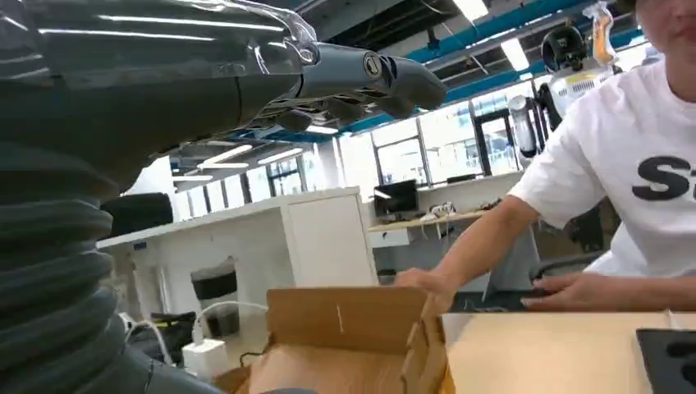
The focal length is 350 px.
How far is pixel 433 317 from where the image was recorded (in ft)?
0.89

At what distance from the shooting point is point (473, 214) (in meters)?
2.38

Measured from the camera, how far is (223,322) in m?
0.69

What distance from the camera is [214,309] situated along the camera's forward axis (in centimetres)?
69.1

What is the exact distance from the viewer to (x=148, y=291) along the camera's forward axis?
1.02m

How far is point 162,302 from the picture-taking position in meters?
1.03
